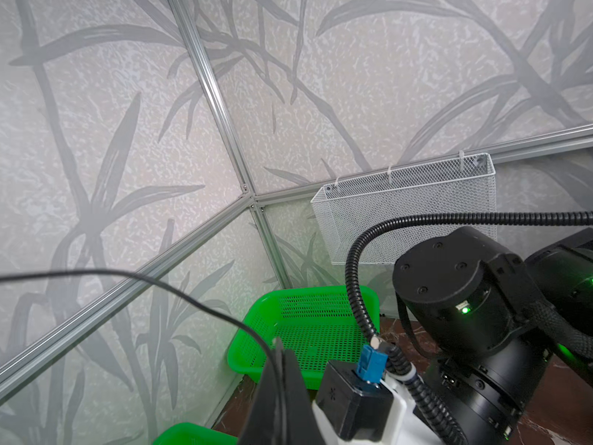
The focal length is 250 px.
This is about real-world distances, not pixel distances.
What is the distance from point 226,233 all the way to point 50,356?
0.438 meters

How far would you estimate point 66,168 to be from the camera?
0.424 meters

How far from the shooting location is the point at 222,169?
73.4cm

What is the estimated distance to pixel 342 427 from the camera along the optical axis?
13.9cm

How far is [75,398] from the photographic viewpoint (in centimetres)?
41.3

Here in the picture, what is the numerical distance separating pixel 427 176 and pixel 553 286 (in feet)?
1.276

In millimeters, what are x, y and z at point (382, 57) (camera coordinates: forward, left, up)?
(516, -173, 313)

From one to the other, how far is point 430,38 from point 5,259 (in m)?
0.792

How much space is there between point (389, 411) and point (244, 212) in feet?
2.269

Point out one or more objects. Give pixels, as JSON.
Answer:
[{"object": "thin black cable", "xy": [82, 272]}]

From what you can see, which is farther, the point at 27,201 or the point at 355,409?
the point at 27,201

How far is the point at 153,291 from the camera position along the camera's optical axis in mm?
543

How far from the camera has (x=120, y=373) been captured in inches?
18.70

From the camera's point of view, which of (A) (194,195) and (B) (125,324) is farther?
(A) (194,195)

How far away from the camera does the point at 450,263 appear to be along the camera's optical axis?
17.6 centimetres

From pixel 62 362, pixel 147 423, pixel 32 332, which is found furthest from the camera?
pixel 147 423

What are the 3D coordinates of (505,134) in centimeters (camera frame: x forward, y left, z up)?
(49.1, -38.9, 15.5)

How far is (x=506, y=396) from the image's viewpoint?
0.181 meters
